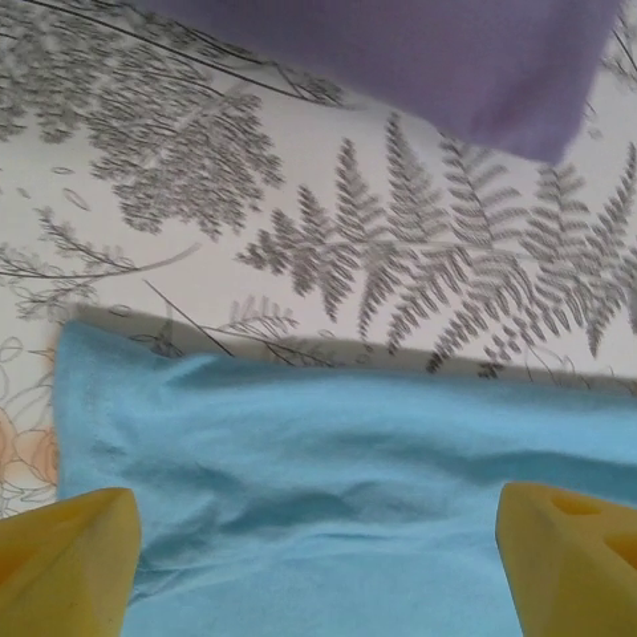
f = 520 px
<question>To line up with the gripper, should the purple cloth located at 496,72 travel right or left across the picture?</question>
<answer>left</answer>
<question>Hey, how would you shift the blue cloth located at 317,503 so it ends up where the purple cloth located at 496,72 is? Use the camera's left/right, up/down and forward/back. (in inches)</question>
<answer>2.1 to the right / 5.7 up / 1.7 back</answer>
